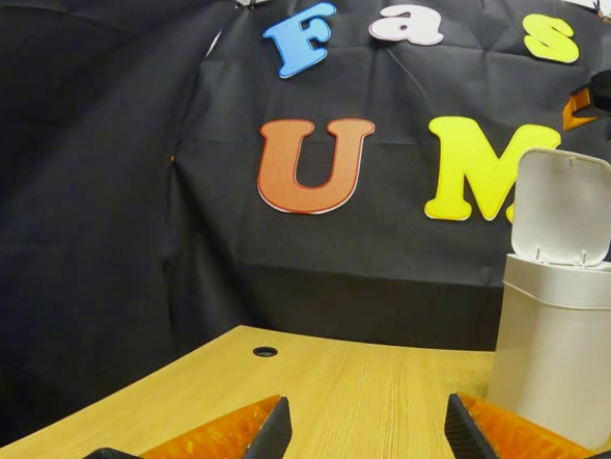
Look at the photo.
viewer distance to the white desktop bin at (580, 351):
0.23 m
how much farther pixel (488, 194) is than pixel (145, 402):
0.34 m
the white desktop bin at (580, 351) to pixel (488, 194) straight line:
0.58 m
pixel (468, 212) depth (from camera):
0.74 m
